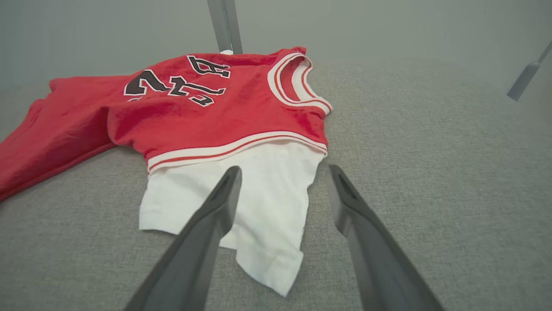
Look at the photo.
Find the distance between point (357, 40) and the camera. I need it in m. approximately 0.588m
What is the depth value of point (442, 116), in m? approximately 0.236m
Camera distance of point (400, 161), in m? approximately 0.192m
